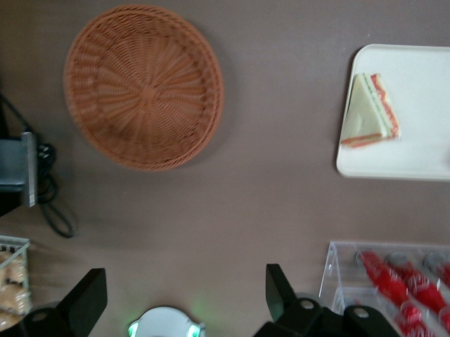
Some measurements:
- Find the true width of the basket. Tell me briefly.
- I'd put it at 29.2 cm.
- distance from camera to the sandwich? Tell me briefly.
- Around 52.6 cm.
- Compute the depth of the basket in camera coordinates. Tell me briefly.
- 53.4 cm or so.
- Tell me how far it is between the basket at column 144, row 84 and the tray at column 422, row 151. Tell me briefly.
- I'd say 59.8 cm.
